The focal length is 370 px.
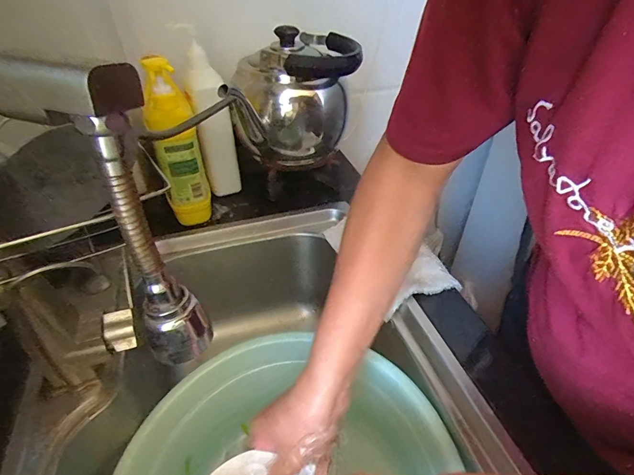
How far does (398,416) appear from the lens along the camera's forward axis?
0.426 m

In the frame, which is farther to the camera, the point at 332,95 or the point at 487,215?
the point at 487,215

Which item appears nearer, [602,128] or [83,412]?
[602,128]

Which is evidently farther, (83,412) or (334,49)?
(334,49)

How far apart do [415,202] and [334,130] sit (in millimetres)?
360

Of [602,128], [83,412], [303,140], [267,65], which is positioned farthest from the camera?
[303,140]

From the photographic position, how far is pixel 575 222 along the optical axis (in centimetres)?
19.7

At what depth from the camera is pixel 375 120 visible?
0.894m

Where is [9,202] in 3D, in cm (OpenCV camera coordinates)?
(-23.4, -2.6, 28.4)

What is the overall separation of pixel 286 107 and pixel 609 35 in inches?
20.85

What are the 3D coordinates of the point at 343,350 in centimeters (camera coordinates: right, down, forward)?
(2.3, 9.5, 31.2)

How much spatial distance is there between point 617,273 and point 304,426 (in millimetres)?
243

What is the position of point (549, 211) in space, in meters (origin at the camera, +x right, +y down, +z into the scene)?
(0.130, -0.015, 0.208)

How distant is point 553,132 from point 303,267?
1.614 feet

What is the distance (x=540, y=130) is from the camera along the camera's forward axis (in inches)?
8.22

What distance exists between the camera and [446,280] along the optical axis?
1.674 feet

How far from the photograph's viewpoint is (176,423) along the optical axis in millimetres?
468

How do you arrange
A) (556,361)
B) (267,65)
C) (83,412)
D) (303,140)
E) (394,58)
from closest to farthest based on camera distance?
(556,361) < (83,412) < (267,65) < (303,140) < (394,58)

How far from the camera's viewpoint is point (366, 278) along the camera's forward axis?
0.315 meters

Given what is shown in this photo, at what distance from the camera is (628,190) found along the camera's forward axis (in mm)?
168

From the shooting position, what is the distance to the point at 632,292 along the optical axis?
0.176 metres

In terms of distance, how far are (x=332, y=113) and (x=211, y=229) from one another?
27.7cm

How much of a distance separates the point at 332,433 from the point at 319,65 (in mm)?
492
